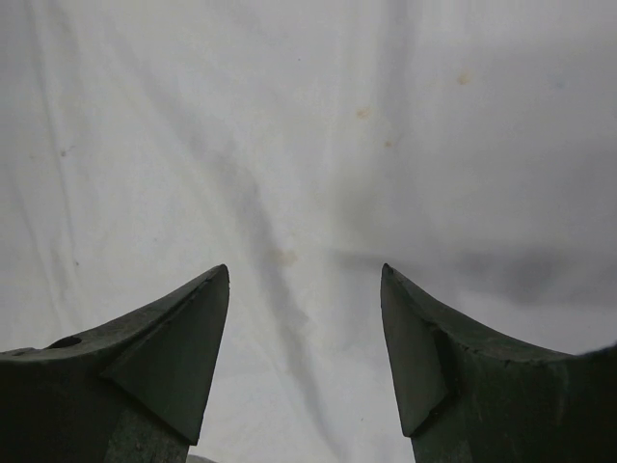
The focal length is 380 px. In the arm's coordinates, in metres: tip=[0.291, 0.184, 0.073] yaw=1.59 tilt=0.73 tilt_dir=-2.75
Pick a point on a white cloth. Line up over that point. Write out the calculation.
White cloth: at (303, 145)
Spot straight below the gripper: (343, 241)
Gap right in the image ≈ -0.022 m
Gap up in the image ≈ 0.050 m
Image right, in the arm's axes = (cos(yaw), sin(yaw)) = (cos(1.59), sin(1.59)) = (-0.019, 1.000)
Image up, in the arm's axes = (-sin(yaw), cos(yaw)) = (-1.000, -0.019)
Move = gap right * image right + gap up * image up = -0.022 * (-0.019, 1.000) + 0.050 * (-1.000, -0.019) = (-0.050, -0.023) m
Target = tip + move = (0.291, 0.184) + (-0.050, -0.023) = (0.241, 0.161) m
Length of the move = sqrt((-0.050)^2 + (-0.023)^2) = 0.055 m
Lined up to begin with (within 0.02 m)? 0.055 >= 0.02, so no
